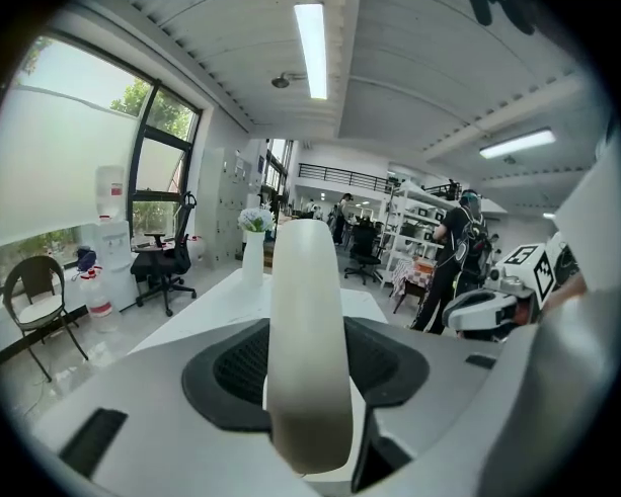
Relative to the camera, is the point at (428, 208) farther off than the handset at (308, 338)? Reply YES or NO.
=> YES
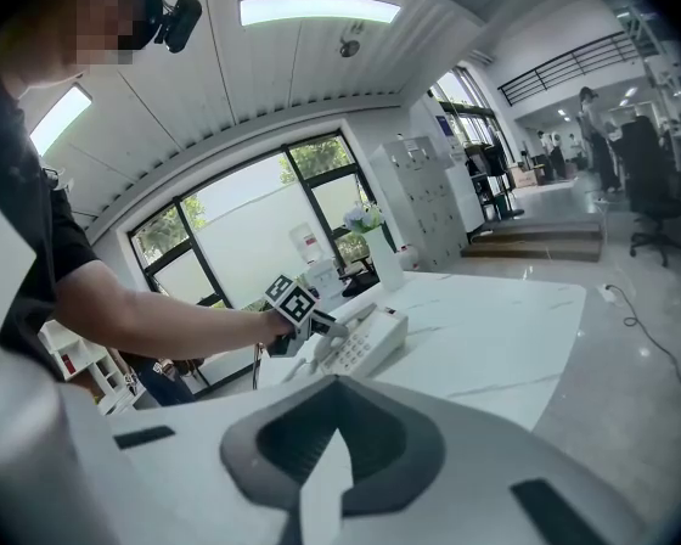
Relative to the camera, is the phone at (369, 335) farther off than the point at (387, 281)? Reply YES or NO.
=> NO
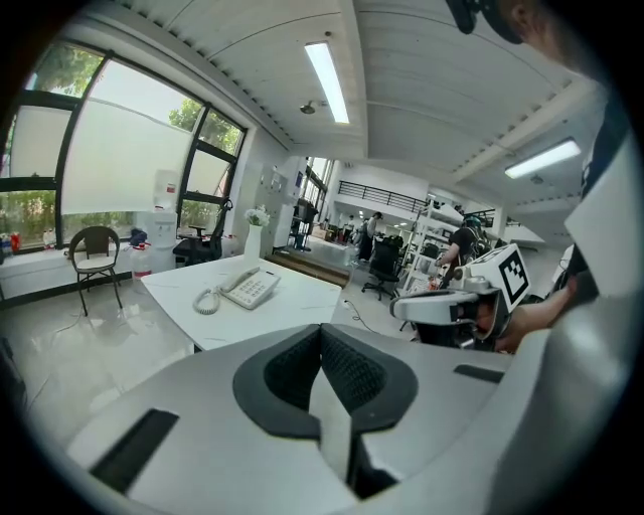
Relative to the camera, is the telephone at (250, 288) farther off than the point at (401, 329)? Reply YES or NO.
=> NO
